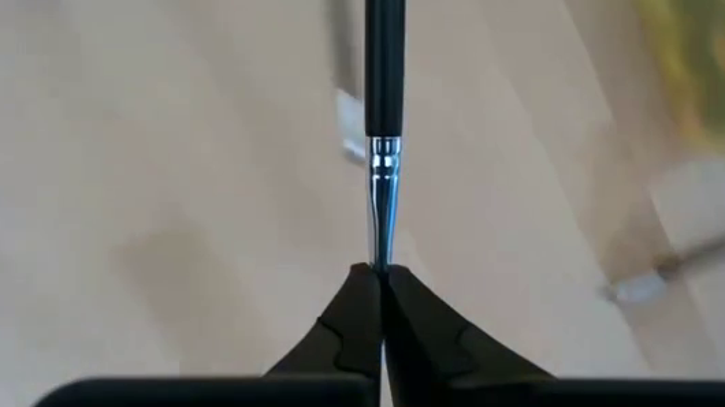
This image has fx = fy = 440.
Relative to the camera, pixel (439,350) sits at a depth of 6.6 centimetres.
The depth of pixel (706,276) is 28.6 centimetres.
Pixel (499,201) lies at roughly 25.5 centimetres from the camera.
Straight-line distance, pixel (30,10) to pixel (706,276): 40.4 centimetres.
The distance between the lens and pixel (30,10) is 20.0 centimetres.
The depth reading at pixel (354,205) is 23.9 centimetres.
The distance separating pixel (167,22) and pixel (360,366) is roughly 21.0 centimetres.
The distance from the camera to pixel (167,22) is 21.3 centimetres.
